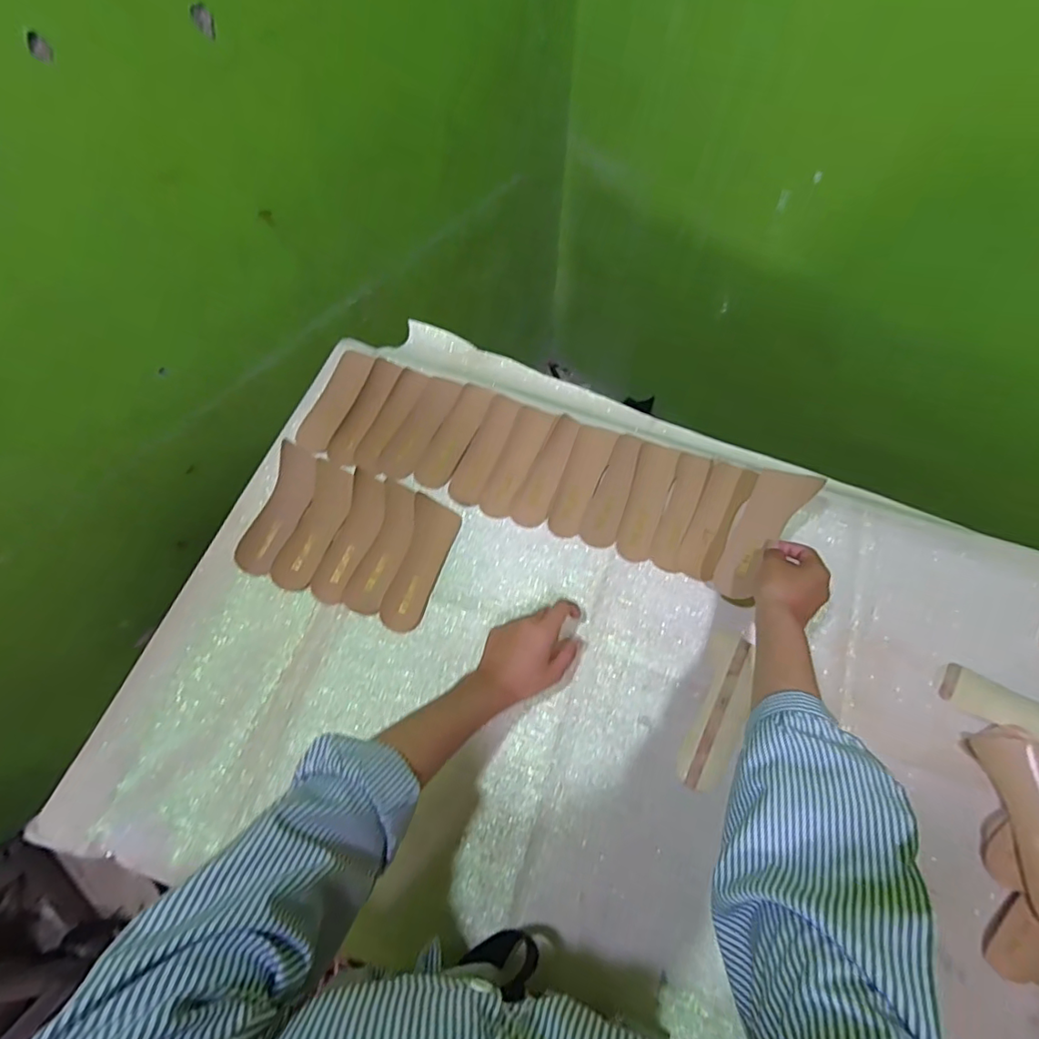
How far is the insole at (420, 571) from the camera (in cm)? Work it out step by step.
Edges: (439, 502), (397, 632)
True size: about 14.8 cm
Size in the image = sqrt((439 - 397)^2 + (632 - 502)^2) = 137 px
Focal length: about 560 px
Depth = focal length * true size / size in the image = 560 * 14.8 / 137 = 60.5 cm
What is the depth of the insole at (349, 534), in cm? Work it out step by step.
Edges: (375, 477), (325, 603)
True size: about 15.2 cm
Size in the image = sqrt((375 - 325)^2 + (603 - 477)^2) = 136 px
Depth = focal length * true size / size in the image = 560 * 15.2 / 136 = 62.6 cm
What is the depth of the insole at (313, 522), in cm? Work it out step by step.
Edges: (341, 467), (287, 589)
True size: about 15.0 cm
Size in the image = sqrt((341 - 287)^2 + (589 - 467)^2) = 133 px
Depth = focal length * true size / size in the image = 560 * 15.0 / 133 = 63.2 cm
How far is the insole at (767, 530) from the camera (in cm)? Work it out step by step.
Edges: (796, 473), (720, 595)
True size: about 14.7 cm
Size in the image = sqrt((796 - 720)^2 + (595 - 473)^2) = 144 px
Depth = focal length * true size / size in the image = 560 * 14.7 / 144 = 57.2 cm
